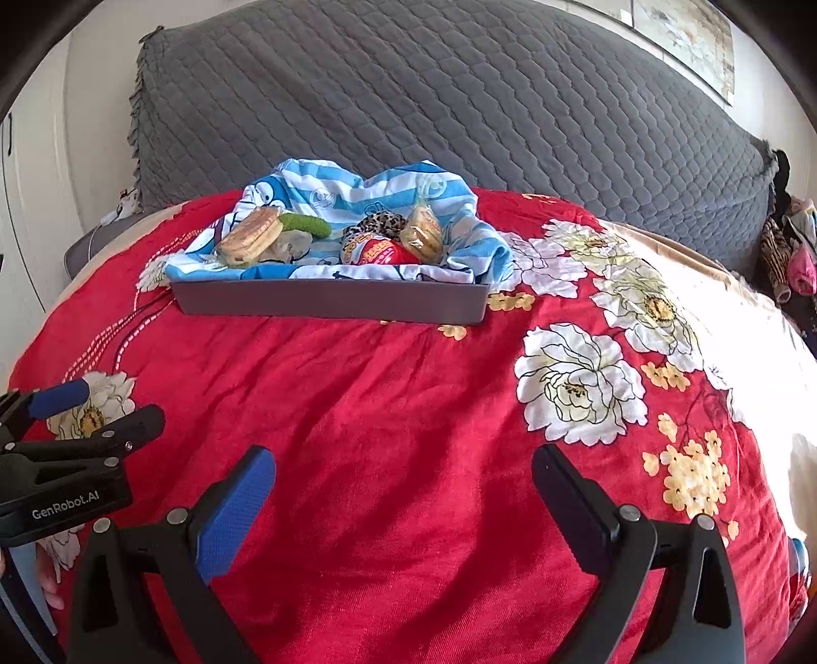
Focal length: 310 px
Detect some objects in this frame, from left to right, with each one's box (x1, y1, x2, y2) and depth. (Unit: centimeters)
1. red floral bedspread: [12, 192, 789, 664]; 13.4 cm
2. blue striped cloth: [165, 159, 511, 283]; 20.6 cm
3. gray shallow box: [171, 279, 489, 325]; 23.4 cm
4. bread in plastic bag: [215, 206, 283, 268]; 23.2 cm
5. green plush toy: [279, 212, 331, 239]; 31.8 cm
6. red snack package: [341, 232, 421, 265]; 23.8 cm
7. leopard print fabric item: [342, 211, 407, 244]; 32.4 cm
8. bread in plastic bag: [400, 185, 444, 265]; 27.3 cm

